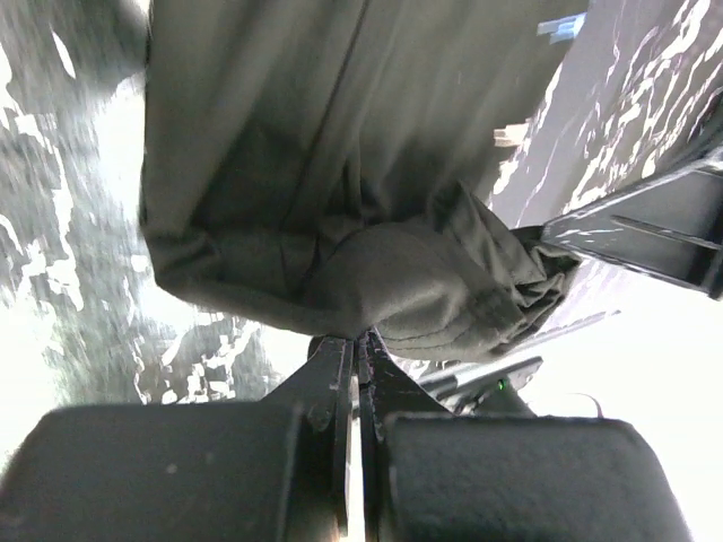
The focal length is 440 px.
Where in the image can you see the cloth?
(373, 260)

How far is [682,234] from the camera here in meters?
0.216

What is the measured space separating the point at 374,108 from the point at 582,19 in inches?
5.37

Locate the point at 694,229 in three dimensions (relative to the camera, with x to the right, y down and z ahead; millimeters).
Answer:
(163, -22, 214)

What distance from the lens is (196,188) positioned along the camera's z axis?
197 mm

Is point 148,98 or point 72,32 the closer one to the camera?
point 72,32

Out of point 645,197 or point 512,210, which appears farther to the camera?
point 512,210

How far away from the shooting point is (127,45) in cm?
15.6

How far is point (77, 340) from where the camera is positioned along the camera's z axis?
226mm

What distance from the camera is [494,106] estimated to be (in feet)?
0.851

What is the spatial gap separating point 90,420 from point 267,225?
202mm

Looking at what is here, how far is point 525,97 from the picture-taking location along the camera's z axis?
0.269 m

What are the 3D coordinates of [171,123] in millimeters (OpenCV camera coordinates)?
(-78, -61, 177)

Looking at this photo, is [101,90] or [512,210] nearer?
[101,90]

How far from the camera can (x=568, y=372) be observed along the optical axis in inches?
29.12

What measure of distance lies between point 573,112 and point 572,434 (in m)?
0.327

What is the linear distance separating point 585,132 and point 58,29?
1.074 ft

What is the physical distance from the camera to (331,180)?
0.752 ft
